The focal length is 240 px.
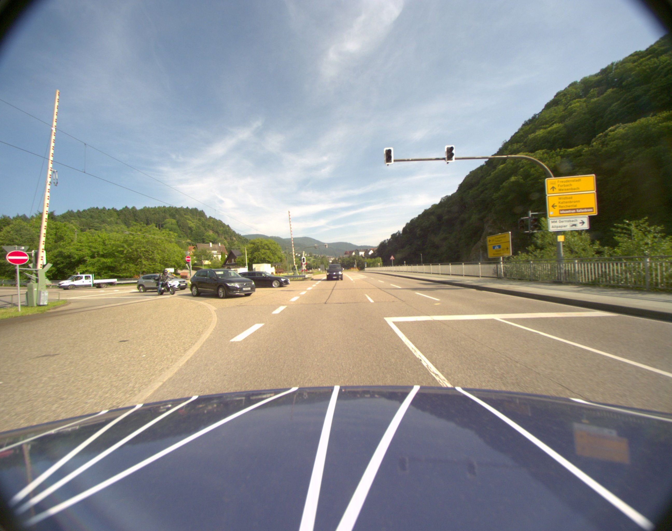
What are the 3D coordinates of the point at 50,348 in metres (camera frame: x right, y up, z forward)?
(-6.49, -1.82, 5.34)

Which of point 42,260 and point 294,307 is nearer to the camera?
point 294,307

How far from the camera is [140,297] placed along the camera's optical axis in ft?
55.7

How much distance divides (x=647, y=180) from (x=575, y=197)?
251 feet

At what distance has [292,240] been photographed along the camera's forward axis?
3037 cm

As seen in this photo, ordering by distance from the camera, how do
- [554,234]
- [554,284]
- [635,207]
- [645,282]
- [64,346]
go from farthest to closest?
[635,207], [554,284], [554,234], [645,282], [64,346]

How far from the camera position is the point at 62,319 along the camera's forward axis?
340 inches

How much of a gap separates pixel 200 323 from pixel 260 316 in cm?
183

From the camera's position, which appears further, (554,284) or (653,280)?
(554,284)

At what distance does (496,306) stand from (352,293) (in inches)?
354

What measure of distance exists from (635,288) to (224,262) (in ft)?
283

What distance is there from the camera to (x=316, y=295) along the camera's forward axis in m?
14.0

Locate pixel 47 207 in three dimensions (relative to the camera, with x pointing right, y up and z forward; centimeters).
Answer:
(-1515, 319, 1235)

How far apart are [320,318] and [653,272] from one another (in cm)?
1158

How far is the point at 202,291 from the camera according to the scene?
13.4 metres

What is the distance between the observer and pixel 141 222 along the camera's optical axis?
45.2 meters

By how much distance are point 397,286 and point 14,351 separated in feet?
65.5

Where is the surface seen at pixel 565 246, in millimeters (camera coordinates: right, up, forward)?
(12363, 1171, 12810)

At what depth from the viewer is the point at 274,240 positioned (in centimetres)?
7561

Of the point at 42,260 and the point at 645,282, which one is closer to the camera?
the point at 645,282

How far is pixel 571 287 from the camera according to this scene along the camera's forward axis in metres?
10.9

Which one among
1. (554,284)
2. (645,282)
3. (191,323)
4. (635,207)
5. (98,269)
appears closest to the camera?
(191,323)

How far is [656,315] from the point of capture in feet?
20.7
